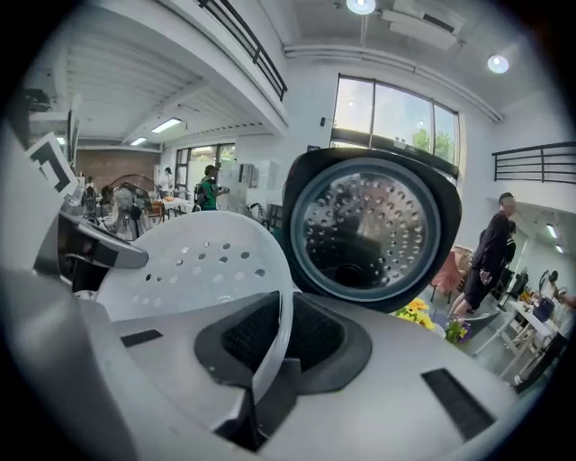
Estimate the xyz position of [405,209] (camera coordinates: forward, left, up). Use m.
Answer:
(0.156, -0.166, 0.026)

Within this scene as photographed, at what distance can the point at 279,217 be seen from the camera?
3.167m

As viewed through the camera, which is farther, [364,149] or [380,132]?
[380,132]

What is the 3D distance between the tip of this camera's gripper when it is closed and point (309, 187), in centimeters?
15.3

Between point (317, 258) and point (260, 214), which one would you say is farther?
point (260, 214)

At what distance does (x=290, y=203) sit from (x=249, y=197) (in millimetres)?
2940

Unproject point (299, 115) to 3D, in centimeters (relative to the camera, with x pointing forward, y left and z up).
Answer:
(261.7, -26.7, 258.9)

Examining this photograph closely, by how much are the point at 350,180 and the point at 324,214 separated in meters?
0.068

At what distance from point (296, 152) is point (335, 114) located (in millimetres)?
1359

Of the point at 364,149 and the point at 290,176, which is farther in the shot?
the point at 290,176

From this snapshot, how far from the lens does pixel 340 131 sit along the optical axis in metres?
2.643

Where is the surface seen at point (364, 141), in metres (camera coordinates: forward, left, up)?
(2.569, -1.743, 1.967)

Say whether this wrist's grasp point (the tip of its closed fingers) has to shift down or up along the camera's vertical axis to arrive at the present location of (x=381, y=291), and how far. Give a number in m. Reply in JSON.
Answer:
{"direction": "down", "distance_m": 0.055}

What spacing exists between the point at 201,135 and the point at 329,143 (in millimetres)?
3905

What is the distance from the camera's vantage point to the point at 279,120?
2.389 m

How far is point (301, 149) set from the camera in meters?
2.807

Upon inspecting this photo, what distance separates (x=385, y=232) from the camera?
7.29 inches

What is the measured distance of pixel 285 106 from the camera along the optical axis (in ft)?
8.599

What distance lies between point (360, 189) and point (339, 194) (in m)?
0.032

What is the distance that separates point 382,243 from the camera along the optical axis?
0.192m

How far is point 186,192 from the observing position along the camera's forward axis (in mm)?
4168

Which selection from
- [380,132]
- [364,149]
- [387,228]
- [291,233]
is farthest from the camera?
[380,132]

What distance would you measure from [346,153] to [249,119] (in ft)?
11.602

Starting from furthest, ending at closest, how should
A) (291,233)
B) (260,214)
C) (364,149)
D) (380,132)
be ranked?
(380,132) > (260,214) > (291,233) > (364,149)

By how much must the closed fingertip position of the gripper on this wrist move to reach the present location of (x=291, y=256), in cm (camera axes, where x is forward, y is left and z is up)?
(14.1, -1.3, 0.1)

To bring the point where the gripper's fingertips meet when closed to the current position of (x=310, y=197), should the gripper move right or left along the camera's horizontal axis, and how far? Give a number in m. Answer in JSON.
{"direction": "right", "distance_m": 0.043}

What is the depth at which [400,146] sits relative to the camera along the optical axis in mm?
2310
